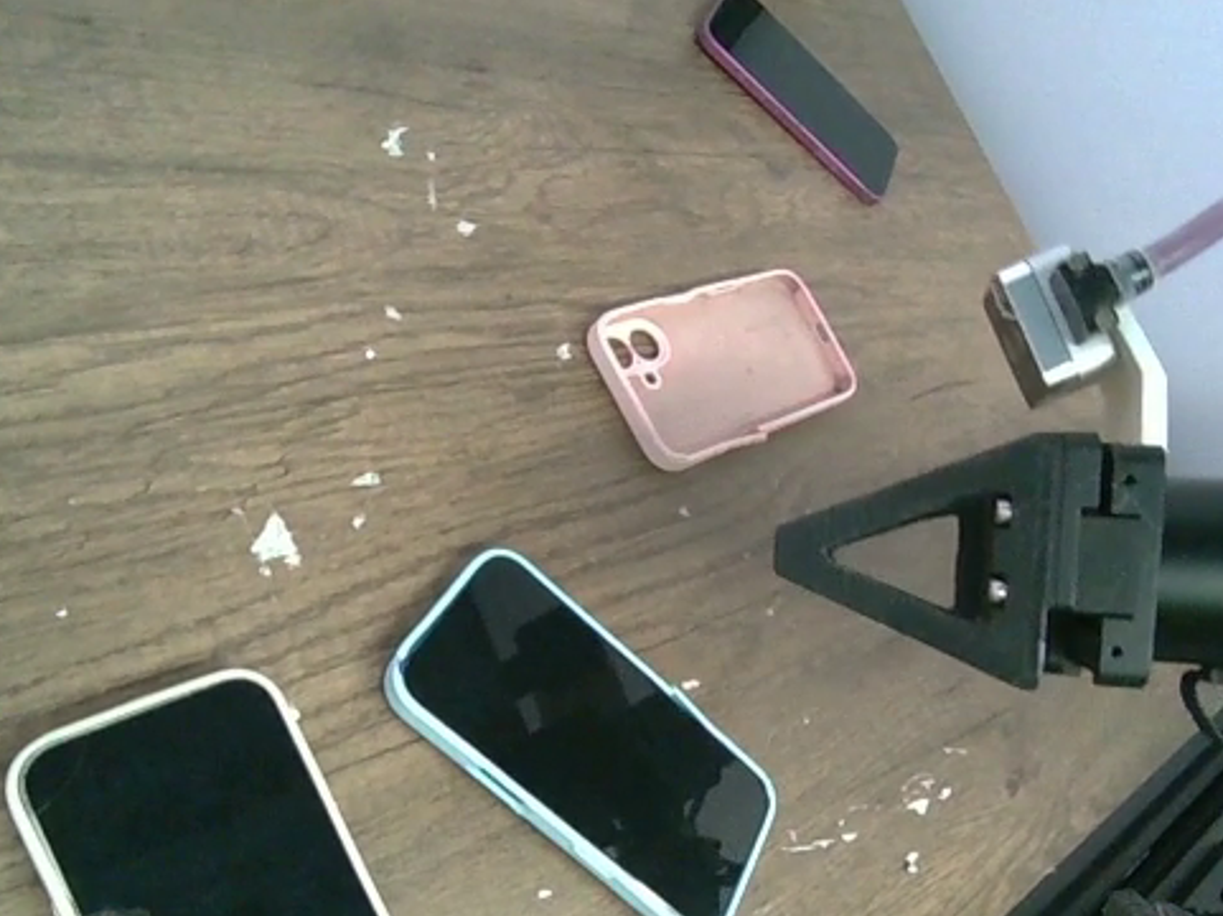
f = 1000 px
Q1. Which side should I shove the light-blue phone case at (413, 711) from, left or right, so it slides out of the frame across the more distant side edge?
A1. left

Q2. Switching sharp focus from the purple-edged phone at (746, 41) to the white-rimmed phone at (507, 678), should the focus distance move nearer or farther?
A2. nearer

